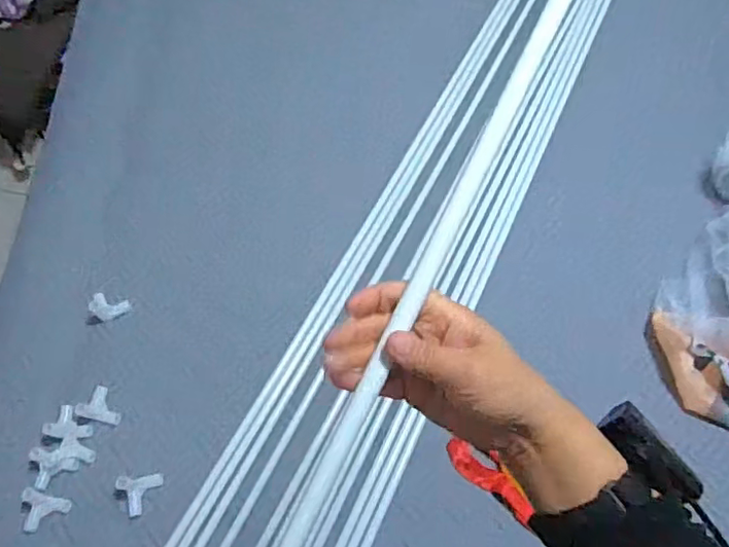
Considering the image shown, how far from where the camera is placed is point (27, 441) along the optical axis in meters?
0.947

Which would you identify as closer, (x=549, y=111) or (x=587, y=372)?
(x=587, y=372)

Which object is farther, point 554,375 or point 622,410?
point 554,375

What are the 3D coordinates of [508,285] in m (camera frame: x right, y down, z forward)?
(0.255, 0.022, 1.102)

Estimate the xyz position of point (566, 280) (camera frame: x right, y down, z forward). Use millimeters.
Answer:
(363, 13, 1115)

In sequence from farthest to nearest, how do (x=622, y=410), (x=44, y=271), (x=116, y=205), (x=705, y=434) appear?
(x=116, y=205), (x=44, y=271), (x=705, y=434), (x=622, y=410)

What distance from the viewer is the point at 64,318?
1034mm

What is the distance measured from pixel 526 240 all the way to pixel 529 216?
0.046 meters

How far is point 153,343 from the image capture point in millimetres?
1032

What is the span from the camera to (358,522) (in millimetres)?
898

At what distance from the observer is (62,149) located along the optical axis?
1.259 meters

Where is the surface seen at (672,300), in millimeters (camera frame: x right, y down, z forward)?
(516, 47, 1039)

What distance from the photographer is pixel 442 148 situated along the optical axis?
121.4 centimetres

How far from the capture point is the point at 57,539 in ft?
3.071

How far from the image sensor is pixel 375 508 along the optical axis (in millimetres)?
906

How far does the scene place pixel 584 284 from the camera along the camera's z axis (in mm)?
1106

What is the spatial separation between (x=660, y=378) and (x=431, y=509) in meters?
0.426

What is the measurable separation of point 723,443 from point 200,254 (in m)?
0.927

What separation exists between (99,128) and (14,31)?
0.649 m

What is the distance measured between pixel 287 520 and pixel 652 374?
24.36 inches

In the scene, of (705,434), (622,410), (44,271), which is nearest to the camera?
(622,410)

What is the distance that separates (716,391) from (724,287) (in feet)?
0.571

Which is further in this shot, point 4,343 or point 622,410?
point 4,343
